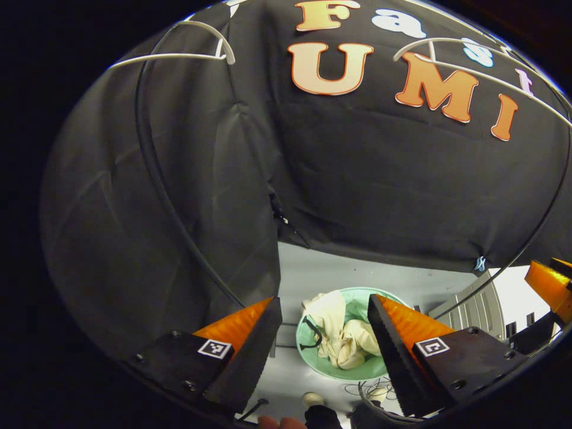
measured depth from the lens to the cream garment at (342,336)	60.4 cm
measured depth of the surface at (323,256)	126.6 cm
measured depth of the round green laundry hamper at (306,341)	47.0 cm
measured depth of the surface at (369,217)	96.5 cm
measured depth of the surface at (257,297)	95.8 cm
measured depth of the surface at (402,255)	108.4 cm
